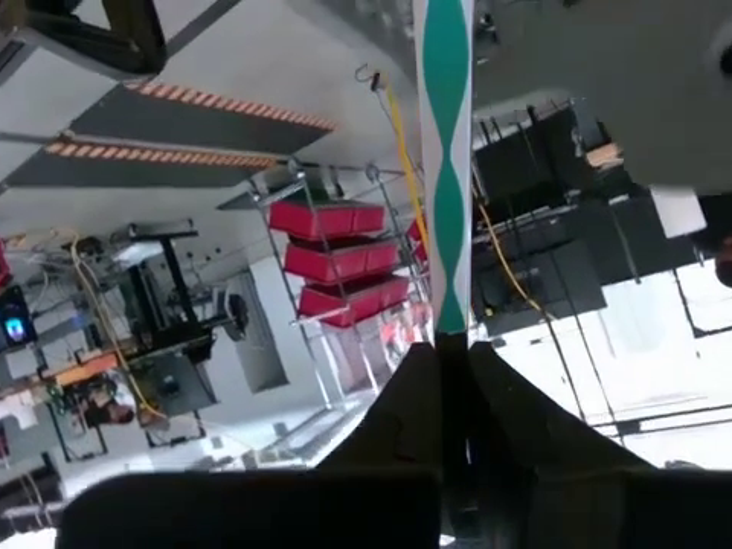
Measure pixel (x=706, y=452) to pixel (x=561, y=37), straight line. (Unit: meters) 3.627 meters
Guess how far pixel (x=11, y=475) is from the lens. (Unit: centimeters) 444.9 centimeters
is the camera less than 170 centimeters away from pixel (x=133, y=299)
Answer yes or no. no
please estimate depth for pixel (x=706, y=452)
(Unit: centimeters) 287.2 centimeters
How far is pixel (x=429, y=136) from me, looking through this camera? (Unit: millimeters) 91 millimeters
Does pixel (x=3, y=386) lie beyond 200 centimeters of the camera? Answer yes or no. yes
